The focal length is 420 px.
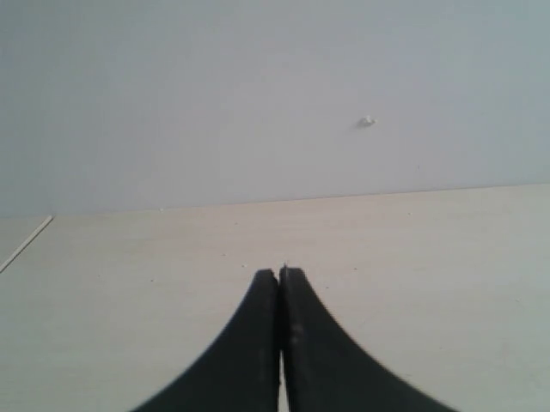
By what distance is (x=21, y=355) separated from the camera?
424 mm

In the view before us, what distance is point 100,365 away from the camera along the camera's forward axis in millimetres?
404

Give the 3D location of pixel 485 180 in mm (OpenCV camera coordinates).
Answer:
(341, -10, 685)

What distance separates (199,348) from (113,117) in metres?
0.390

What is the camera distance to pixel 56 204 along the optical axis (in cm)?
72.0

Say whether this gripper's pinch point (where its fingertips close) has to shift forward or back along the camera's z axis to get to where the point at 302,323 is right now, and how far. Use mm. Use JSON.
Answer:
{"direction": "back", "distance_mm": 34}

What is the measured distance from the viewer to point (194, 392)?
6.3 cm

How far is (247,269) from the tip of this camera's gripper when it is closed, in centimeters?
41.9

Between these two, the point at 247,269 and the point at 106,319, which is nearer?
the point at 106,319

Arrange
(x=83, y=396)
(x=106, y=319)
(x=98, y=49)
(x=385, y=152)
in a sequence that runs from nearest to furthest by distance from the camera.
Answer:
(x=83, y=396), (x=106, y=319), (x=98, y=49), (x=385, y=152)

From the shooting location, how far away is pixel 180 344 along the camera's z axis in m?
0.421

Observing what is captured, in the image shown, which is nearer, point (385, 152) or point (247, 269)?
point (247, 269)

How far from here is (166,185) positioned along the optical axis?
69.9cm

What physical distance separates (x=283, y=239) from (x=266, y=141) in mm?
160

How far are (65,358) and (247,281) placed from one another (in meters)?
0.201

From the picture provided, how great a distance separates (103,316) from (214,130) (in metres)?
0.308

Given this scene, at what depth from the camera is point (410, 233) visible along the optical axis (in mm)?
582

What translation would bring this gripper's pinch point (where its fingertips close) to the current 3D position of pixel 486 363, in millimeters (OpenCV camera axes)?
(183, 121, 251)

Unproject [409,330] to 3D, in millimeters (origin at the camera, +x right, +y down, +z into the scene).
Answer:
(132, 139, 414)

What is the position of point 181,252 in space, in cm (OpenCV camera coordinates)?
(-12.6, 9.1, 58.2)

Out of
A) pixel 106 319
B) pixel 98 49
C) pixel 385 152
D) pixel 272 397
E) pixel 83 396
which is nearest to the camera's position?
pixel 272 397

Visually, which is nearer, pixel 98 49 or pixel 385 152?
pixel 98 49

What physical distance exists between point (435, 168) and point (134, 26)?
495 millimetres

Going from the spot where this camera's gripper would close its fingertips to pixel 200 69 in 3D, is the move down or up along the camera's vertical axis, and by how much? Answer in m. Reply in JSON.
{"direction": "up", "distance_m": 0.201}

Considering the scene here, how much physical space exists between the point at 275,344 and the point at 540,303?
450mm

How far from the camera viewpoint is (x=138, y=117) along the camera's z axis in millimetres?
644

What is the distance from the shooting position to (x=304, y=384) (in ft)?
0.212
